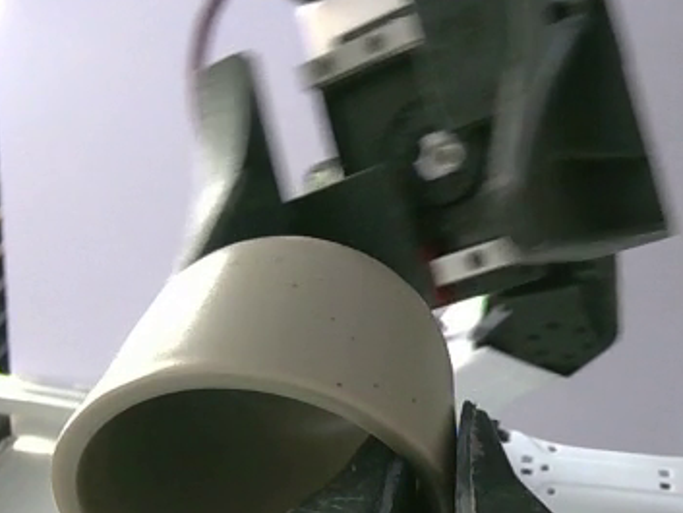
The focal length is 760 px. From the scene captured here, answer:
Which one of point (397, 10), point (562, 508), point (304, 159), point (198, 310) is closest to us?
point (198, 310)

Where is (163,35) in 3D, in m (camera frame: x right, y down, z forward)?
(-0.160, -0.202, 0.753)

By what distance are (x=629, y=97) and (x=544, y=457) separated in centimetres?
40.4

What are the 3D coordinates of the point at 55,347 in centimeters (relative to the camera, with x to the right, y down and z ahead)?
(-33.4, 11.0, 95.2)

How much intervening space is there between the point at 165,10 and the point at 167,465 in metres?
0.658

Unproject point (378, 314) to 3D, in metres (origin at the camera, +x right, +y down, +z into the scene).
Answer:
(0.007, 0.010, 0.133)

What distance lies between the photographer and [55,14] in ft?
2.510

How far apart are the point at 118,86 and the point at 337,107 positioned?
56.2 cm

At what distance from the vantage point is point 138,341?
0.129m

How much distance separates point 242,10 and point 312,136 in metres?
0.128

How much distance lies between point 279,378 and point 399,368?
0.023m

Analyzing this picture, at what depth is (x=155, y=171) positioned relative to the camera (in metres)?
0.820

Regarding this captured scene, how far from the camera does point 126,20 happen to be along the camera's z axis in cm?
75.4

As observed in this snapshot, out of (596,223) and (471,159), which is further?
(471,159)

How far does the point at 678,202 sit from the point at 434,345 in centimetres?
69.0

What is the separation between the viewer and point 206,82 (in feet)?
0.897

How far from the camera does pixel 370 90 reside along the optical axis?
10.57 inches

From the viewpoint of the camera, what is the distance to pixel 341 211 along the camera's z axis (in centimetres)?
25.8

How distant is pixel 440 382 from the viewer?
0.132 meters

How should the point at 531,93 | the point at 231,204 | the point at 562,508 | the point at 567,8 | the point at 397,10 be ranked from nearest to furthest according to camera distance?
the point at 531,93, the point at 567,8, the point at 231,204, the point at 397,10, the point at 562,508

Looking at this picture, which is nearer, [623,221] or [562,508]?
[623,221]

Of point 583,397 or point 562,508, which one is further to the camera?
point 583,397

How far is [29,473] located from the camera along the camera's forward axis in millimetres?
3571
